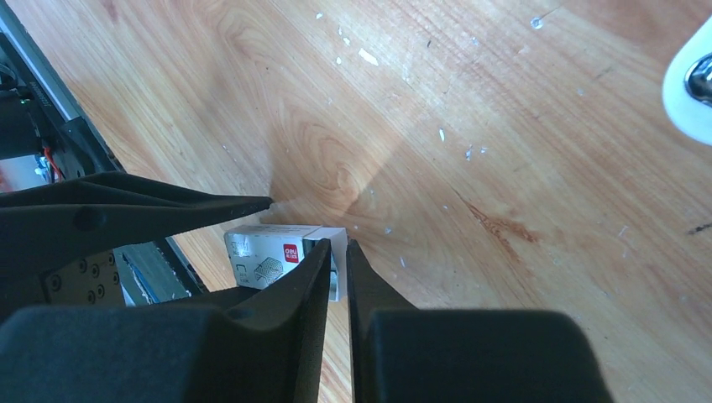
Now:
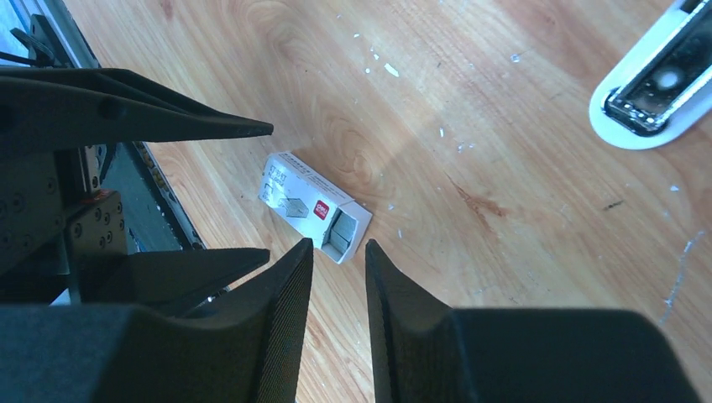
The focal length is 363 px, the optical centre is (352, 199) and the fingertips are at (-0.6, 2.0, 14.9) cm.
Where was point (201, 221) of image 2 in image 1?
[189, 247]
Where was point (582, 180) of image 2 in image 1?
[651, 192]
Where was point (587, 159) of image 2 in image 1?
[657, 162]
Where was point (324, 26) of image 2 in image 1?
[279, 8]
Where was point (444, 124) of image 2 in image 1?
[444, 124]
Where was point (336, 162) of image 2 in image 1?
[316, 178]
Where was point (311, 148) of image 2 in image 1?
[287, 162]
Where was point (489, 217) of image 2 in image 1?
[516, 243]
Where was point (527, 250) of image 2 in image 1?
[572, 286]
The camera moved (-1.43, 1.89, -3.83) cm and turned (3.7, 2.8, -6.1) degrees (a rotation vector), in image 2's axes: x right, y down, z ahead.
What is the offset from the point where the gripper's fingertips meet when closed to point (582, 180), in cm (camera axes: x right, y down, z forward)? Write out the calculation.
Match in image 1: (651, 192)
Lens distortion: small
Corrected for the turn = (651, 192) rotated by (-3.7, -2.8, 6.1) degrees = (621, 245)
Disparity in y = 245 − 180 = 65 px
Pixels from centre = 245 − 199 = 46 px
Depth = (focal length × move down − pixels from centre × move ahead) / disparity = (363 × 1.89 − 46 × (-3.83)) / 65 = (686.07 − (-176.18)) / 65 = 862.25 / 65 = 13.3 cm
Right of the camera = (x − centre x) × depth / focal length = (582 − 352) × 13.3 / 363 = 8.4 cm
Down from the camera = (y − centre y) × depth / focal length = (180 − 199) × 13.3 / 363 = -0.7 cm
Offset = (right, down, depth) − fingertips = (8.4, -0.7, 13.3) − (-0.6, 2.0, 14.9) = (9.0, -2.7, -1.6) cm
Between the fingers? no
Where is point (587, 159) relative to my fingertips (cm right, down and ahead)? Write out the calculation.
Match in image 1: (657, 162)
Lens distortion: small
Corrected for the turn = (657, 162) rotated by (-3.7, -2.8, 6.1) degrees = (628, 217)
Disparity in y = 217 − 159 = 58 px
Pixels from centre = 217 − 199 = 18 px
Depth = (focal length × move down − pixels from centre × move ahead) / disparity = (363 × 1.89 − 18 × (-3.83)) / 58 = (686.07 − (-68.94)) / 58 = 755.01 / 58 = 13.0 cm
Right of the camera = (x − centre x) × depth / focal length = (587 − 352) × 13.0 / 363 = 8.4 cm
Down from the camera = (y − centre y) × depth / focal length = (159 − 199) × 13.0 / 363 = -1.4 cm
Offset = (right, down, depth) − fingertips = (8.4, -1.4, 13.0) − (-0.6, 2.0, 14.9) = (9.0, -3.4, -1.9) cm
Between the fingers? no
